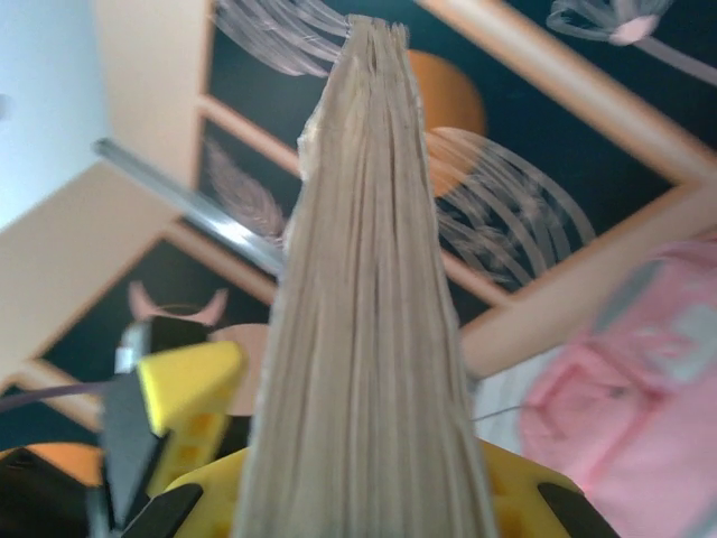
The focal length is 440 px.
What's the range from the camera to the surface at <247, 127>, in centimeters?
72.4 centimeters
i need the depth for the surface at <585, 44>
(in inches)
17.5 inches
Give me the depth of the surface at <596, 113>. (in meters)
0.486 meters
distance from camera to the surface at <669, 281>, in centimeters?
43.6 centimeters
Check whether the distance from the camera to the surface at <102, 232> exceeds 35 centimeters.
yes
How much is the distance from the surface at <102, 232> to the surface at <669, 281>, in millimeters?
895 millimeters
